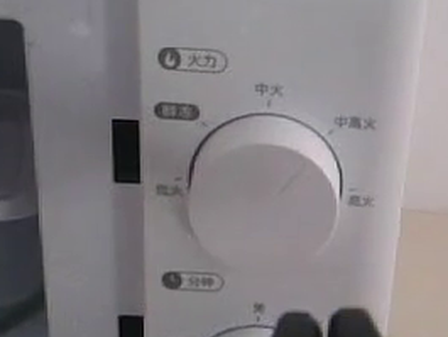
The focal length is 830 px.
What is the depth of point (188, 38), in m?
0.23
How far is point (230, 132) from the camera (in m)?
0.24
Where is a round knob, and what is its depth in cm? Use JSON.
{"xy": [266, 183], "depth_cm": 23.3}
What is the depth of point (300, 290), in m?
0.27
